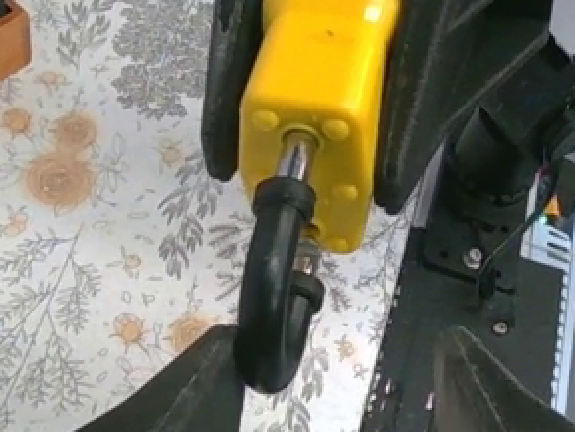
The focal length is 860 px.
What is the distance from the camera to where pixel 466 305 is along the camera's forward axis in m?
0.579

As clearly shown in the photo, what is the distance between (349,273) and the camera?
1.902 ft

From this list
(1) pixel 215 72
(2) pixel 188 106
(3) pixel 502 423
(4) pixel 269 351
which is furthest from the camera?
(2) pixel 188 106

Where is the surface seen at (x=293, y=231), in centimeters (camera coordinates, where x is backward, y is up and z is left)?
(-14.4, -0.3, -0.1)

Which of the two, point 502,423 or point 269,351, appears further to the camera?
point 269,351

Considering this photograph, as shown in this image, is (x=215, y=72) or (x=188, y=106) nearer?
(x=215, y=72)

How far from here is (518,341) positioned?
1.874 ft

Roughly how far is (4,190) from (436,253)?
290 mm

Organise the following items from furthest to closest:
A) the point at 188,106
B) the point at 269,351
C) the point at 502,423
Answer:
the point at 188,106 > the point at 269,351 > the point at 502,423

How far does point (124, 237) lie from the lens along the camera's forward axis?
56.1 centimetres

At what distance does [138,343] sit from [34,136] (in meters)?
0.168

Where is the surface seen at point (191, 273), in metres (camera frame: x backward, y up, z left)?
(-0.557, -0.037, 0.060)

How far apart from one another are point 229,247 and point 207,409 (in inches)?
18.32

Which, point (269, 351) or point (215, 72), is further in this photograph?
point (215, 72)

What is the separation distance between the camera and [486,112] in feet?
1.906

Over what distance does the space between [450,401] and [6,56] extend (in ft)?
1.780

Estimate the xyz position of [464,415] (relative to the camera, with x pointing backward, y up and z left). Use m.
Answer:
(-0.103, -0.024, -0.022)

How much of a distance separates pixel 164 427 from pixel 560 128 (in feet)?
1.558

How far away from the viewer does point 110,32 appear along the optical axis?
0.656m

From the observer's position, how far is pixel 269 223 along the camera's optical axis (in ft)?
0.473

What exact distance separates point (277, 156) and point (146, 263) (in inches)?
16.06

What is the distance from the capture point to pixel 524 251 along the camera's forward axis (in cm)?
61.5

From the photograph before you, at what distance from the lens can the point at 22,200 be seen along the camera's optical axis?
56.2cm
